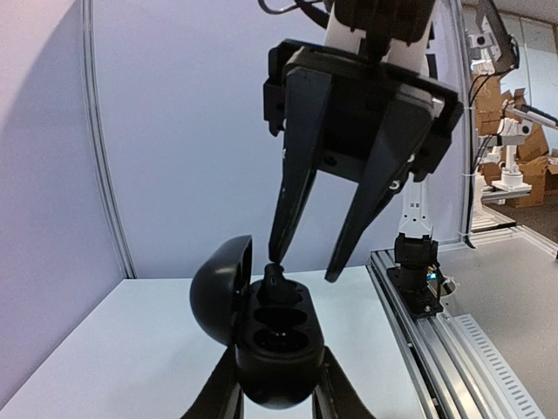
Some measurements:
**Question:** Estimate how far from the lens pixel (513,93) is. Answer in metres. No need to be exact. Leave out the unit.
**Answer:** 3.08

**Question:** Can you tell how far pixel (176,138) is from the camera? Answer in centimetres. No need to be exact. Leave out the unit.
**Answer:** 74

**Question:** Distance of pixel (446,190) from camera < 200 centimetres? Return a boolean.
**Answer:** true

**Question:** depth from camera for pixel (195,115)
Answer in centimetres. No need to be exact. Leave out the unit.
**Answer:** 73

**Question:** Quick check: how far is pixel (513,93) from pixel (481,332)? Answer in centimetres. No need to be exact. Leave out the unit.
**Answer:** 438

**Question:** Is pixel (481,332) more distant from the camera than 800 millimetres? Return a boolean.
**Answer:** false

